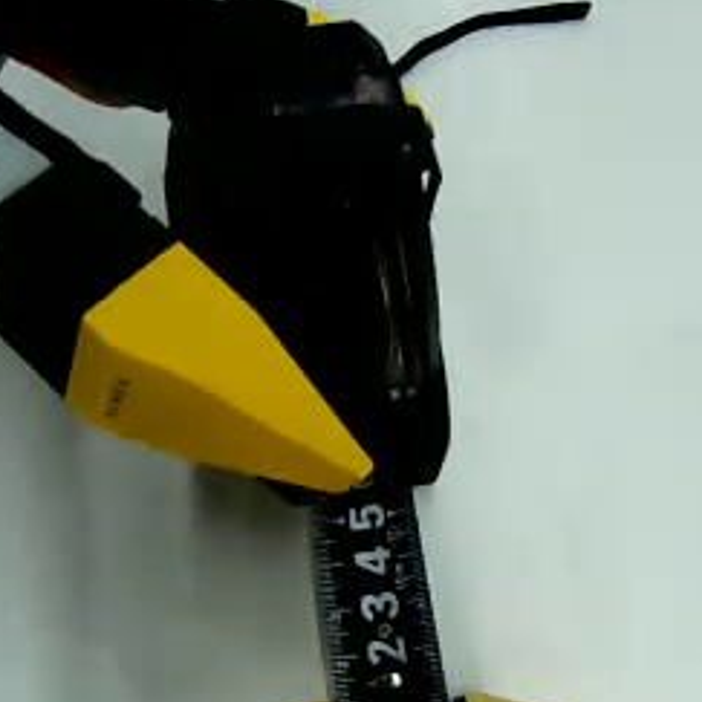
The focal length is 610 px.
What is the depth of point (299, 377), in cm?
9.0
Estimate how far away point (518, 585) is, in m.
0.134
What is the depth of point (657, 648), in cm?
12.4
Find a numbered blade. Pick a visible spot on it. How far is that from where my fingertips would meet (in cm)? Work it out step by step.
Where the fingertips would meet: at (423, 694), depth ≈ 12.5 cm
Numbered blade: at (368, 530), depth ≈ 11.9 cm
Ahead = object depth − fingertip depth = 11.9 − 12.5 = -0.6 cm
Right of the fingertips ≈ -1.1 cm
Down from the fingertips ≈ -3.9 cm
Straight-line distance = √(ahead² + right² + down²) = √((-0.6)² + (-1.1)² + (-3.9)²) = 4.1 cm
